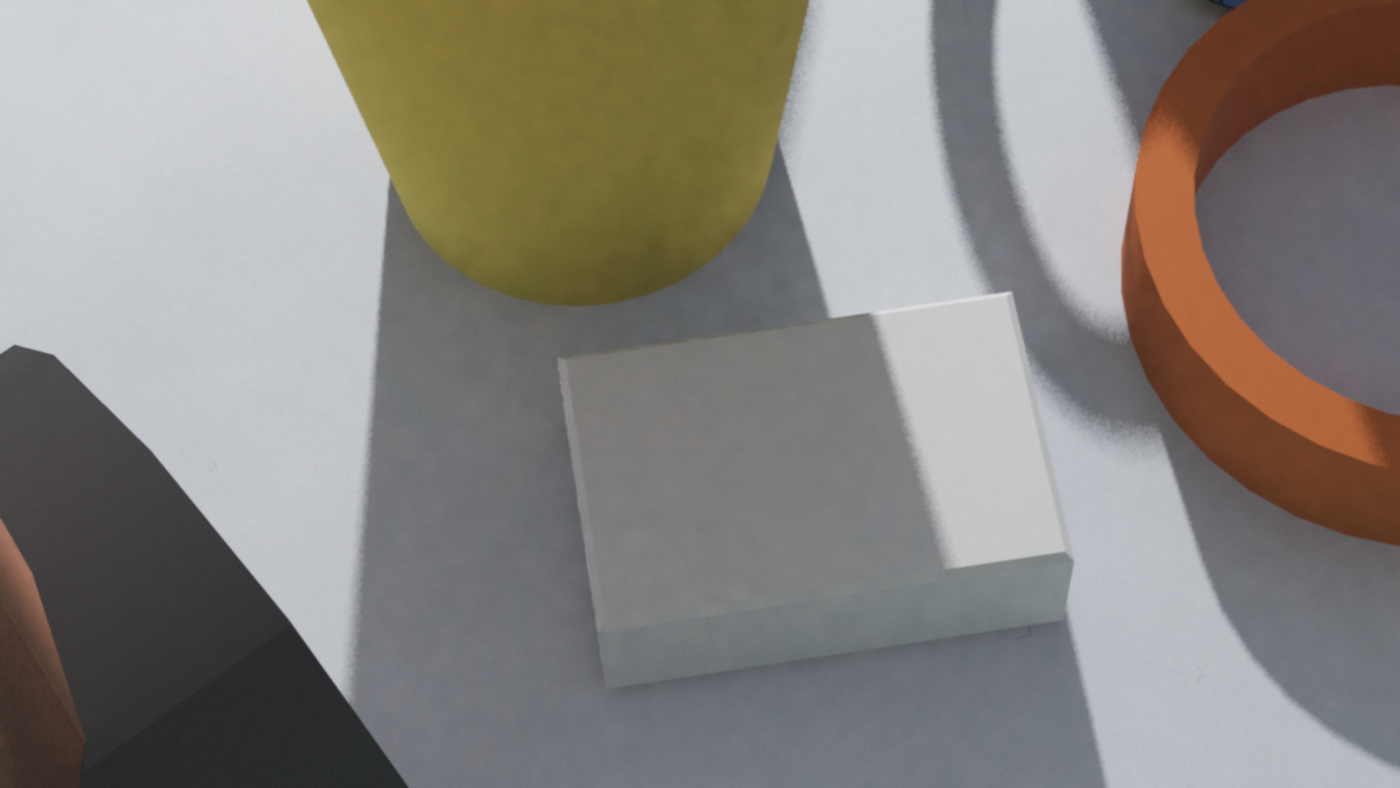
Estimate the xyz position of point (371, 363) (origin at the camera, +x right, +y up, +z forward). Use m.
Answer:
(-0.052, 0.005, 0.499)

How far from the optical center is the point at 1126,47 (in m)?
0.524

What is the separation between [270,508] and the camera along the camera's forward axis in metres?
0.487

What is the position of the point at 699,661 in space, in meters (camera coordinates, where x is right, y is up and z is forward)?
(0.000, -0.040, 0.466)

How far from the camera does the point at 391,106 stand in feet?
1.489

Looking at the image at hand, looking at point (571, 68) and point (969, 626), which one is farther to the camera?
point (969, 626)

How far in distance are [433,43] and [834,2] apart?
123 millimetres

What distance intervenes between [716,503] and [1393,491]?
0.330ft

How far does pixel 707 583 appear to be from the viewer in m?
0.454

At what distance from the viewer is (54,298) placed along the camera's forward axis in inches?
19.94

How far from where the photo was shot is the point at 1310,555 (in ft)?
1.572

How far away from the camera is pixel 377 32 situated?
1.408 feet

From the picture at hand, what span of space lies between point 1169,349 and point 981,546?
48 millimetres

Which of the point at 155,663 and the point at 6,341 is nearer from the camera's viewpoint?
the point at 155,663

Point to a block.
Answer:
(814,490)

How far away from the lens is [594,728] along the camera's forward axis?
18.45 inches

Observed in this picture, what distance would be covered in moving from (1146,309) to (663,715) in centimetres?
9.7

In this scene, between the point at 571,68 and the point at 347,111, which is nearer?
the point at 571,68
